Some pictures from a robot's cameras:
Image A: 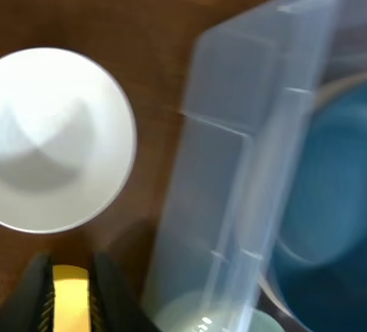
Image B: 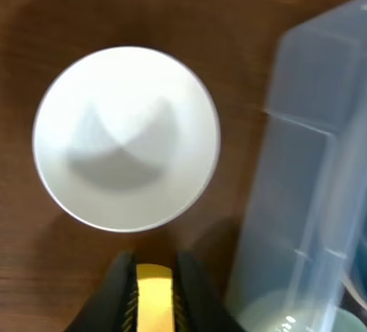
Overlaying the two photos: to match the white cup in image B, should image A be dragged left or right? Right
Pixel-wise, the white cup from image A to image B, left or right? Right
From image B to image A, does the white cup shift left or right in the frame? Left
